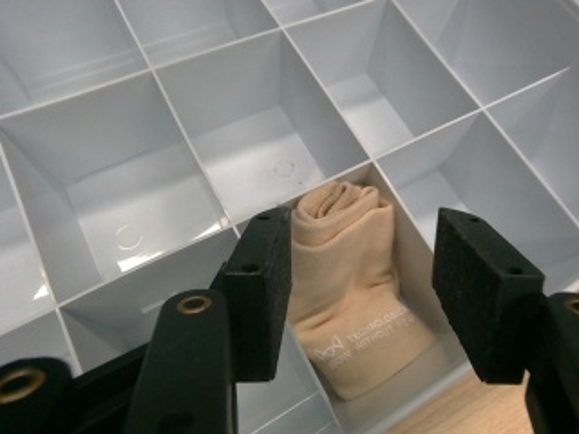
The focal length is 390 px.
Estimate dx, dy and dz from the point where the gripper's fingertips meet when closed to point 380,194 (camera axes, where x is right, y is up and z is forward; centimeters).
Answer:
(1.8, 1.7, 4.8)

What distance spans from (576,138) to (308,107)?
0.464ft

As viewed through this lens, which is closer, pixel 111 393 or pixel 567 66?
pixel 111 393

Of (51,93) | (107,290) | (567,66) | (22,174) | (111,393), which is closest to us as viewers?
(111,393)

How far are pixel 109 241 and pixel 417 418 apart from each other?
0.17 m

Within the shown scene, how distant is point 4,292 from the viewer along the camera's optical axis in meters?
0.19

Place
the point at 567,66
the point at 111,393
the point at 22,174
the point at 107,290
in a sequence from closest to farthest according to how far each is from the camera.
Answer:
the point at 111,393 < the point at 107,290 < the point at 22,174 < the point at 567,66

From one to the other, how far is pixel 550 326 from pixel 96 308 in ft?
0.47

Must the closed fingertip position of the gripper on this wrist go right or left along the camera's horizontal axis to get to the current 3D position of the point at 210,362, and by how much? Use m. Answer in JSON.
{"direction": "left", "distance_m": 0.031}

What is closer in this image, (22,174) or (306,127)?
(22,174)

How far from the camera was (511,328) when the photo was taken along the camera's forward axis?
0.225 feet

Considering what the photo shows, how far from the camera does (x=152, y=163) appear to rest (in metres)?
0.21

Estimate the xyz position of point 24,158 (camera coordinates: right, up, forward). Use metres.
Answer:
(-0.108, 0.024, 0.171)

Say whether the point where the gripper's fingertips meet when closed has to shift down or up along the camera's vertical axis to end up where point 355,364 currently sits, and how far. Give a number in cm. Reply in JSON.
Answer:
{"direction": "down", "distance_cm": 4.9}

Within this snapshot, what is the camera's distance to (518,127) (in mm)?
209

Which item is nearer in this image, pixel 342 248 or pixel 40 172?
pixel 342 248

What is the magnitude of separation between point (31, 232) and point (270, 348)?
10.8 cm

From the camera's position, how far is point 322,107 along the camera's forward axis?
0.18 m

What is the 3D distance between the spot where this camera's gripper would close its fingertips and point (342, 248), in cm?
3.3

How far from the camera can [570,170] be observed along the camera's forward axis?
0.20 meters

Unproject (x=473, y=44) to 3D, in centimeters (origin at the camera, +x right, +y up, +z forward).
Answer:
(11.2, 10.5, 22.9)

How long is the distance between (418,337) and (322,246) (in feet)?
0.19

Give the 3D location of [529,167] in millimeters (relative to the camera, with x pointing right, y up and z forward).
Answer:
(103, 21, 159)

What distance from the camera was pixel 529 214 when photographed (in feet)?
0.56

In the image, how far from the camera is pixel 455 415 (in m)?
0.17

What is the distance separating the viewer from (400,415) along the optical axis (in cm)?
10.1

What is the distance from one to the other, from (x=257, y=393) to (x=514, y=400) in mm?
121
